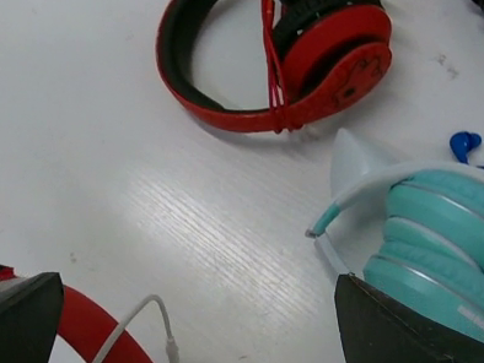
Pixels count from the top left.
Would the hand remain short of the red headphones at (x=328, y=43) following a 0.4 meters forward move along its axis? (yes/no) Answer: no
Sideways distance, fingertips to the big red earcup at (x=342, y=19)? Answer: right by 0.087 meters
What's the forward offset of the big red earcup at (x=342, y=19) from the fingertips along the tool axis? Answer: 0.220 meters
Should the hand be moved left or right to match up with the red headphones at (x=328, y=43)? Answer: right
